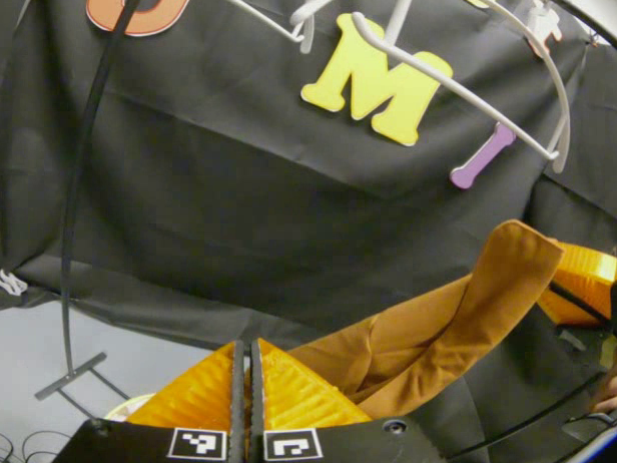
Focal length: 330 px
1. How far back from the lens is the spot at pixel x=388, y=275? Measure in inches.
37.5 in.
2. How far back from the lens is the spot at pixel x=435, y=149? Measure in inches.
28.8 in.
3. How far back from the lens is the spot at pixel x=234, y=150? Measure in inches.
26.2 in.
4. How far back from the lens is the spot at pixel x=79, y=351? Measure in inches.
30.9 in.
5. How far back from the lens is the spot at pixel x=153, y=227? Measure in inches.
29.6 in.
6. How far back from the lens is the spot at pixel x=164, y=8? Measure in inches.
18.5 in.
